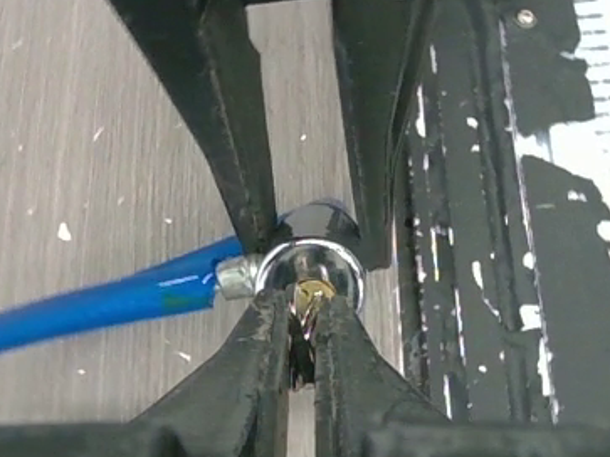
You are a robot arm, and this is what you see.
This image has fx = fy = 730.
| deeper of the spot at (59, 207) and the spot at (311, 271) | The spot at (59, 207) |
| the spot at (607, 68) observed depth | 0.405 meters |
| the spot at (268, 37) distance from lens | 0.447 meters |
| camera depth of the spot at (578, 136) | 0.394 meters |
